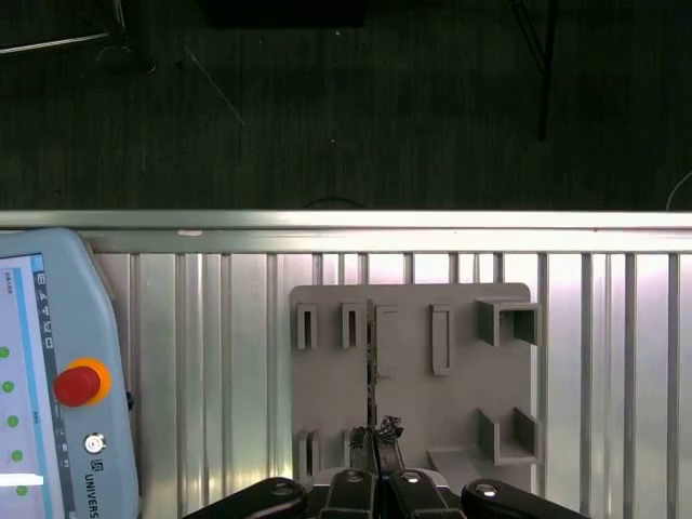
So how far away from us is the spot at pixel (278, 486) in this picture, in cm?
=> 10.3 cm
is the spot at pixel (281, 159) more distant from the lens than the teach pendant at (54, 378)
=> yep
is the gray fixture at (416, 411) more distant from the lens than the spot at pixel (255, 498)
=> yep
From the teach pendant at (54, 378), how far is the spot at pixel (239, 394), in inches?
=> 5.7 in
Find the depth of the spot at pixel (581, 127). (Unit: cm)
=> 120.3 cm
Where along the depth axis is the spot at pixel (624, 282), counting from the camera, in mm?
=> 378 mm
